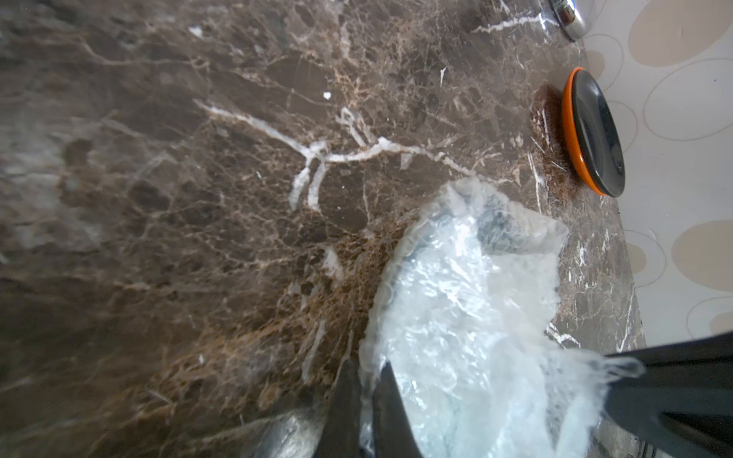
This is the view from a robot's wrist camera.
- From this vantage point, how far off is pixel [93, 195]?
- 0.076m
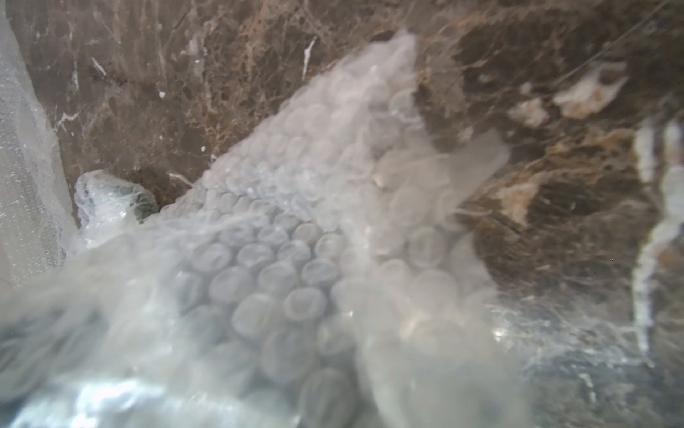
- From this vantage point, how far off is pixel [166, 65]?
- 0.173m
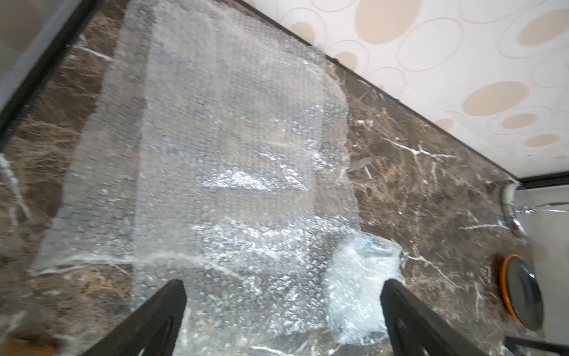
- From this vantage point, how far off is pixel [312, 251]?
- 0.308m
